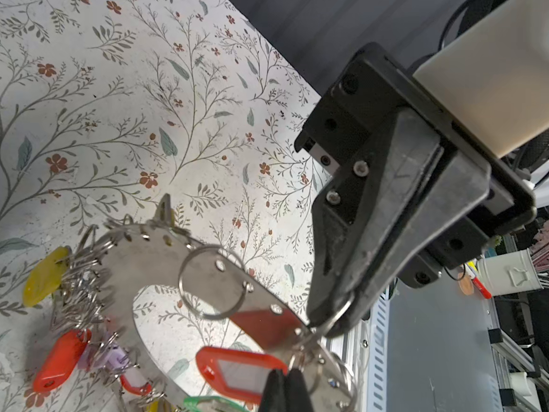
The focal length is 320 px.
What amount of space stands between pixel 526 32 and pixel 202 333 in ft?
0.970

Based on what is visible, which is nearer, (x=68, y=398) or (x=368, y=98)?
(x=368, y=98)

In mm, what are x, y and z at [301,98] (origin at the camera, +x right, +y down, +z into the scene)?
(48, -179, 571)

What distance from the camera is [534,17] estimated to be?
87 mm

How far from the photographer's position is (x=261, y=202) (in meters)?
0.411

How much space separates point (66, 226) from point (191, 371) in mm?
153

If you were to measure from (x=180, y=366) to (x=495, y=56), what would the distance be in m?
0.289

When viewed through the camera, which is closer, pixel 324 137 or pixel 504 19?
pixel 504 19

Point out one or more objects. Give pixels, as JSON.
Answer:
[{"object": "keyring", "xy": [148, 266]}]

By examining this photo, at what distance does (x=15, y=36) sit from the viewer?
29.2cm

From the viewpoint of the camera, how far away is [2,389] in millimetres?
204

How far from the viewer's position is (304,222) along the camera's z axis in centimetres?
44.9

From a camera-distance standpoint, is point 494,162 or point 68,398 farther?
point 68,398

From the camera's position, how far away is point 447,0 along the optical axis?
1.661 ft

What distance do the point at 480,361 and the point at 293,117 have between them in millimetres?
586

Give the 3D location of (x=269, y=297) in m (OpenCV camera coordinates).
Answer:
(-0.002, 0.029, 0.108)

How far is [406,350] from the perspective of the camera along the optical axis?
1.600 ft

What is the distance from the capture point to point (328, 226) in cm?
14.4
